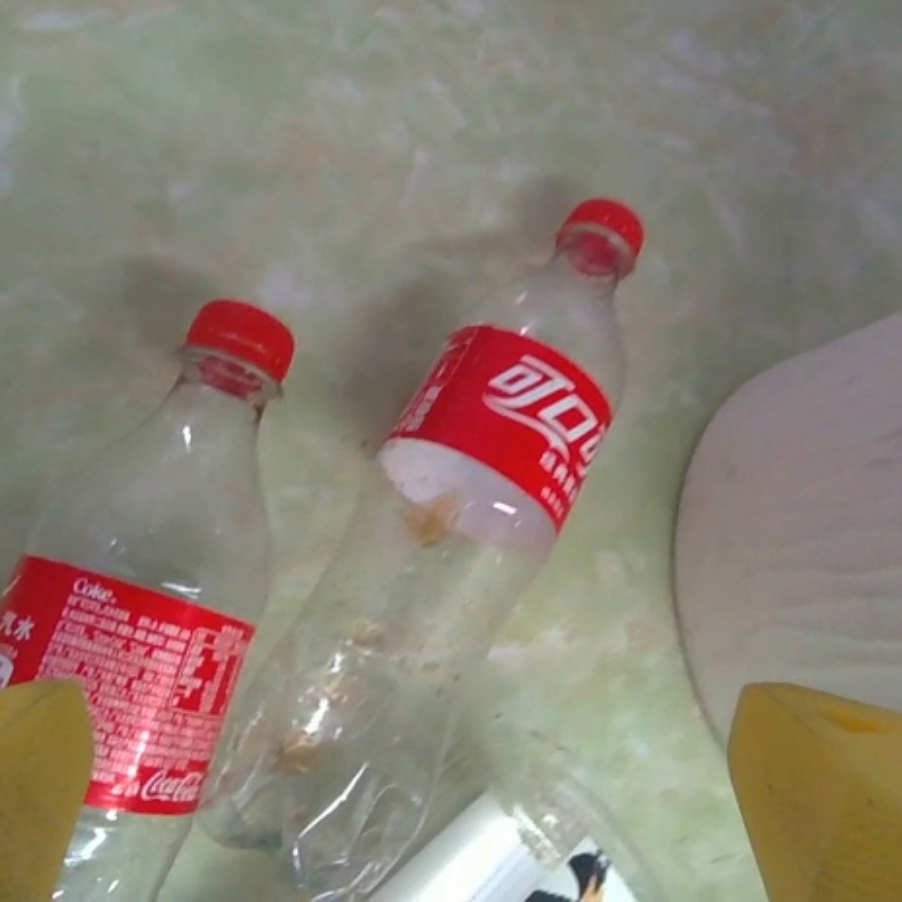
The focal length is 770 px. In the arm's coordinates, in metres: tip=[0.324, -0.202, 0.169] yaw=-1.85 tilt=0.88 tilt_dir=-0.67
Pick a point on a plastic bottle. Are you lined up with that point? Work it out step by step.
Plastic bottle: at (138, 589)
Spot straight below the gripper: (237, 662)
Gap right in the picture ≈ -0.025 m
Gap up in the picture ≈ 0.016 m
Picture right, in the arm's axes = (cos(yaw), sin(yaw)) = (cos(-1.85), sin(-1.85)) = (-0.276, -0.961)
Picture up, in the arm's axes = (-sin(yaw), cos(yaw)) = (0.961, -0.276)
Move = gap right · picture right + gap up · picture up = -0.025 · (-0.276, -0.961) + 0.016 · (0.961, -0.276) = (0.022, 0.020) m
Goal = tip + move = (0.324, -0.202) + (0.022, 0.020) = (0.346, -0.182) m
Length of the move = √(0.022² + 0.020²) = 0.030 m
Lined up (within 0.02 m)? 0.030 ≥ 0.02, so no
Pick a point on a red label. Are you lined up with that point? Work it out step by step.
Red label: at (156, 659)
Spot straight below the gripper: (237, 662)
Gap right in the picture ≈ -0.020 m
Gap up in the picture ≈ 0.001 m
Picture right, in the arm's axes = (cos(yaw), sin(yaw)) = (cos(-1.85), sin(-1.85)) = (-0.276, -0.961)
Picture up, in the arm's axes = (-sin(yaw), cos(yaw)) = (0.961, -0.276)
Move = gap right · picture right + gap up · picture up = -0.020 · (-0.276, -0.961) + 0.001 · (0.961, -0.276) = (0.006, 0.019) m
Goal = tip + move = (0.324, -0.202) + (0.006, 0.019) = (0.330, -0.183) m
Length of the move = √(0.006² + 0.019²) = 0.01992 m
Lined up (within 0.02 m)? 0.01992 < 0.02, so yes
